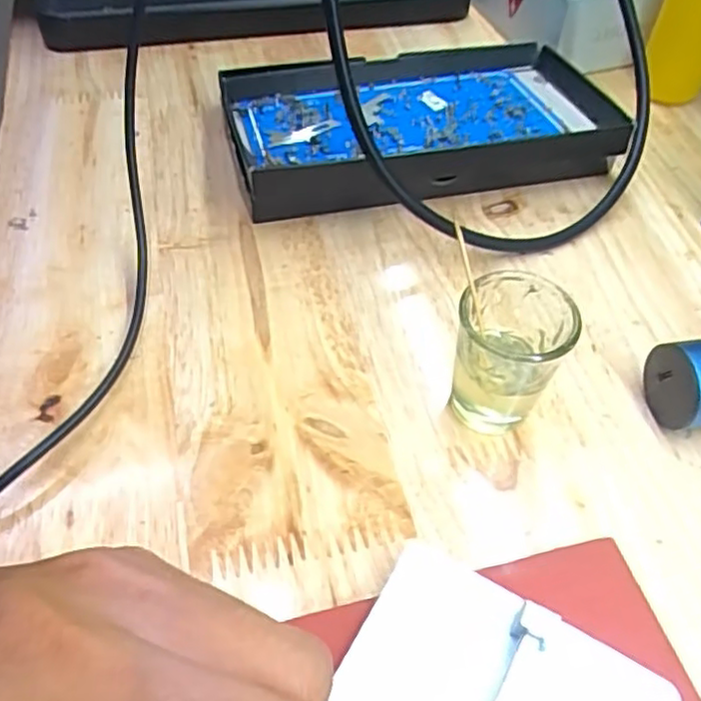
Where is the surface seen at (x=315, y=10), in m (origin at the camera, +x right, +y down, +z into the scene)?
(-0.020, -0.190, 0.380)

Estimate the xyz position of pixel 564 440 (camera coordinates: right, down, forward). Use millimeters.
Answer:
(75, 31, 236)

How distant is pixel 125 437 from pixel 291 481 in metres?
0.059

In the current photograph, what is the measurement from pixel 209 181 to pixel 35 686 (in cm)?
25.4

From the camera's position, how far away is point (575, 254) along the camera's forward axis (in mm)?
295

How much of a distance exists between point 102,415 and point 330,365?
0.269 feet

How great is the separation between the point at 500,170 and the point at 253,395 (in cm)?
15.2

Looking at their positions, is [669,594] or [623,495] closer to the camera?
[669,594]

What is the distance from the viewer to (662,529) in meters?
0.216

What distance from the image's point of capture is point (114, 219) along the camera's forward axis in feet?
0.972

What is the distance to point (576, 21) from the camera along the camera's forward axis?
34.4cm

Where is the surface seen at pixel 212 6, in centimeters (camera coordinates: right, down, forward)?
(-7.8, -19.3, 38.1)

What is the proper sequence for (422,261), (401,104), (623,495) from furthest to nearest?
(401,104), (422,261), (623,495)

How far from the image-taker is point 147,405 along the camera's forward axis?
0.784ft

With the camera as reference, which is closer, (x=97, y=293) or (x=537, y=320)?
(x=537, y=320)

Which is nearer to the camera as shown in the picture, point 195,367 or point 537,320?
point 537,320

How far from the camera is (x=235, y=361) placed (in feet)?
0.829

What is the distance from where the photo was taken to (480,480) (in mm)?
225

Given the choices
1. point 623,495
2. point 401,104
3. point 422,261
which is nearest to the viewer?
point 623,495

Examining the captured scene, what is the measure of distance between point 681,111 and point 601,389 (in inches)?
7.79

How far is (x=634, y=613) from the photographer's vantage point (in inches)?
7.54

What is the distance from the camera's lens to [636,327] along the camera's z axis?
0.886 ft

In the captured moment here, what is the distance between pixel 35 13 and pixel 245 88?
0.462ft
